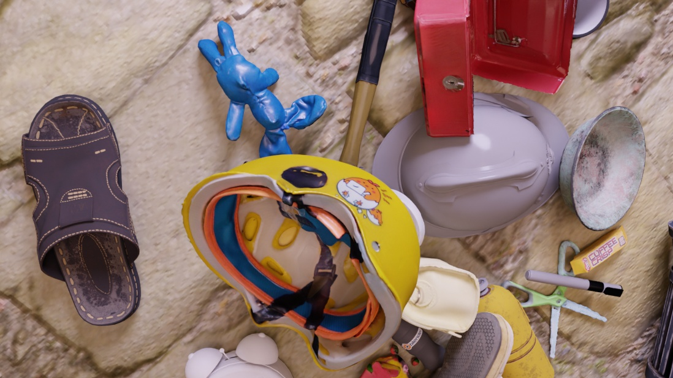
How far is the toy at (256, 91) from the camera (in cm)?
64.1
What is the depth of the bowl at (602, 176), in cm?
72.0
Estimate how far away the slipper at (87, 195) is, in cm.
62.8
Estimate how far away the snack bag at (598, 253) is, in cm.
77.1
